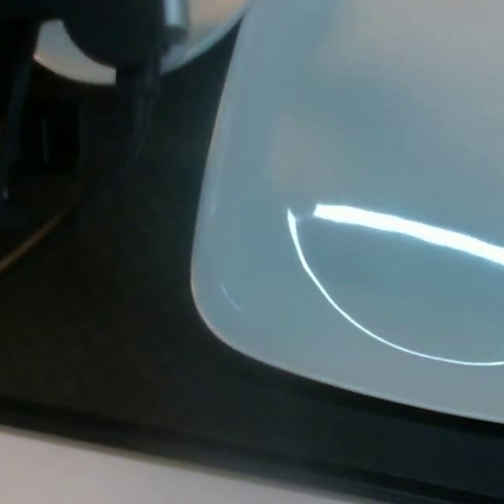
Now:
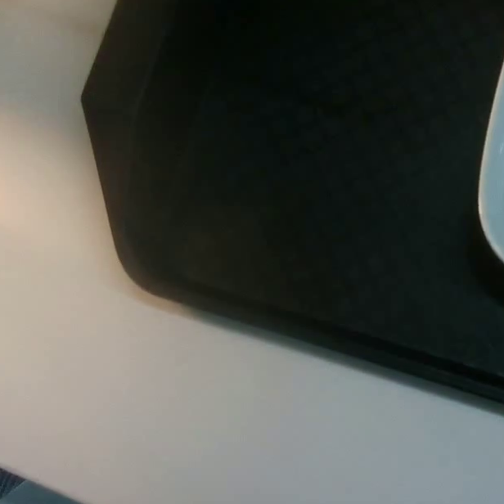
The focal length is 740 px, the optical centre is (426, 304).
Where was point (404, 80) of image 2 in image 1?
[117, 164]
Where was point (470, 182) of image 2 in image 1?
[189, 260]
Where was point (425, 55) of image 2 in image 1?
[137, 140]
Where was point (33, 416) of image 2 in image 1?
out of view
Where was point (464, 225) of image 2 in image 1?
[185, 301]
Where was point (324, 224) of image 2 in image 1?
[41, 309]
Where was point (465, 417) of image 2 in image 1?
[197, 484]
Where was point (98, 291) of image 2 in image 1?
out of view
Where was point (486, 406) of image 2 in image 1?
[217, 470]
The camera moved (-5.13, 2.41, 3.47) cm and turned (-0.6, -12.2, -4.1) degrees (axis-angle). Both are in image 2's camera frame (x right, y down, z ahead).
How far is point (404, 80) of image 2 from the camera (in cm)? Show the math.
Match in image 1: (117, 164)
Lens distortion: small
Without the rotation = (117, 164) rotated by (0.6, 12.2, 4.1) degrees = (299, 150)
Shift in x = 299 - 404 = -105 px
Pixels from centre = 299 - 426 = -127 px
Depth = (focal length × move right - pixels from centre × move ahead) / shift = (740 × (-5.13) - (-127) × 3.47) / (-105) = (-3796.2 - (-440.69)) / (-105) = -3355.51 / (-105) = 32.0 cm
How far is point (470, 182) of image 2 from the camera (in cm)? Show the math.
Match in image 1: (189, 260)
Lens distortion: small
Without the rotation = (189, 260) rotated by (0.6, 12.2, 4.1) degrees = (358, 244)
Shift in x = 358 - 470 = -112 px
Pixels from centre = 358 - 426 = -68 px
Depth = (focal length × move right - pixels from centre × move ahead) / shift = (740 × (-5.13) - (-68) × 3.47) / (-112) = (-3796.2 - (-235.96)) / (-112) = -3560.24 / (-112) = 31.8 cm
